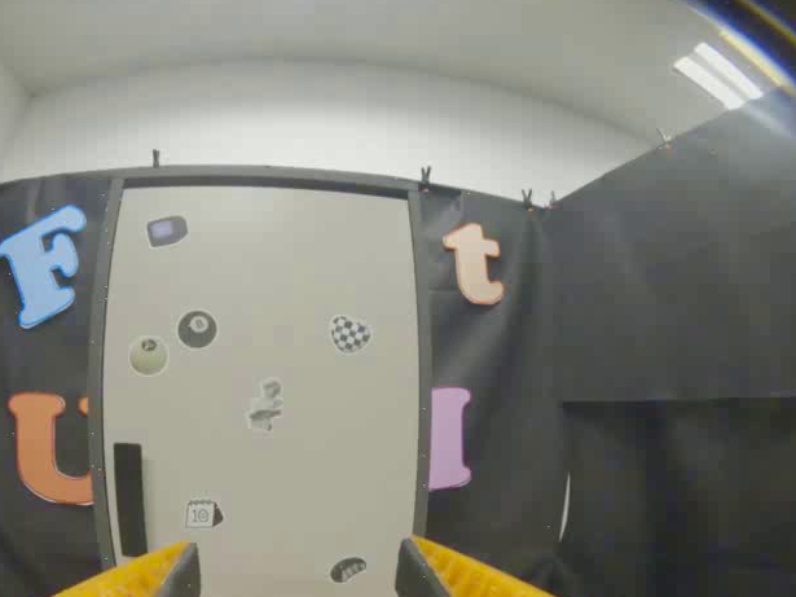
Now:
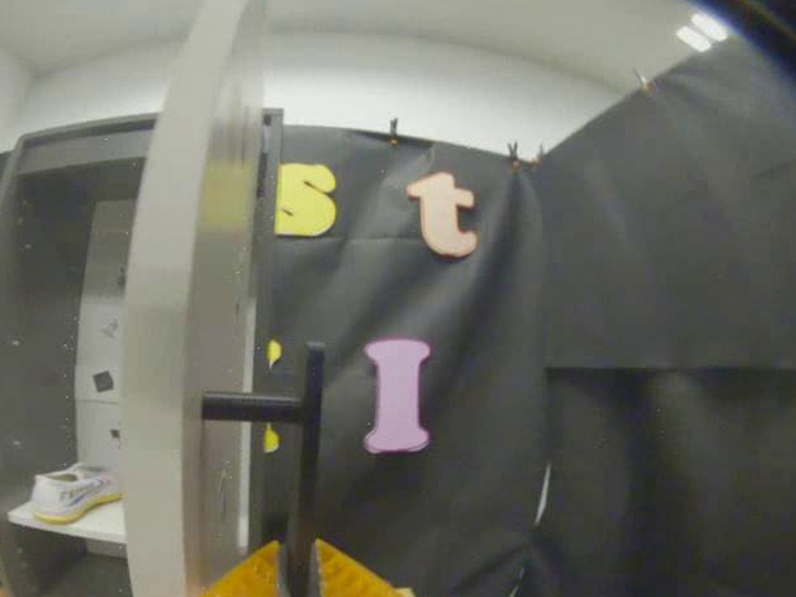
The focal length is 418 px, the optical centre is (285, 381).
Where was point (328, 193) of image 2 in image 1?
hidden
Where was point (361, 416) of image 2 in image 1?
hidden
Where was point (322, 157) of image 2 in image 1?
hidden
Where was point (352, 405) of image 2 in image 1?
hidden
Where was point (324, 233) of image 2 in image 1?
hidden
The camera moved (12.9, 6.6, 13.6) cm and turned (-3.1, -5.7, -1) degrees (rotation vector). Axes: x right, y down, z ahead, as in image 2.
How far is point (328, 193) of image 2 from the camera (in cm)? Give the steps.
In image 1: hidden, so can't triangulate
Depth ≈ 97.9 cm
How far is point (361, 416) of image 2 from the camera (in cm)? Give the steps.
In image 1: hidden, so can't triangulate
Depth ≈ 96.8 cm
